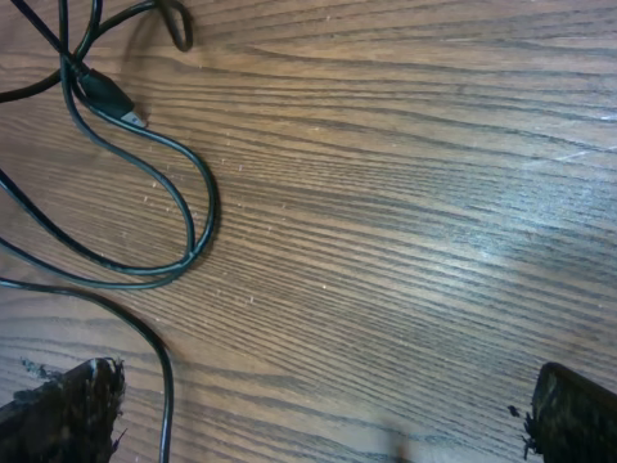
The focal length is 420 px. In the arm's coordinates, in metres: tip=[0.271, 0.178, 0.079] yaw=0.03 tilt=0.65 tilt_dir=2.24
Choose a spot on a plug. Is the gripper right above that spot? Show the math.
Plug: at (112, 99)
Going straight down, the gripper lands at: (421, 326)
Offset right in the image ≈ -0.196 m
Offset up in the image ≈ 0.129 m
Image right, in the arm's axes = (cos(yaw), sin(yaw)) = (cos(0.03), sin(0.03)) = (1.000, 0.030)
Image up, in the arm's axes = (-sin(yaw), cos(yaw)) = (-0.030, 1.000)
Move = offset right × image right + offset up × image up = -0.196 × (1.000, 0.030) + 0.129 × (-0.030, 1.000) = (-0.200, 0.123) m
Target = tip + move = (0.271, 0.178) + (-0.200, 0.123) = (0.071, 0.301) m
Distance to move = √((-0.200)² + 0.123²) = 0.235 m
Lined up (within 0.02 m)? 0.235 ≥ 0.02, so no
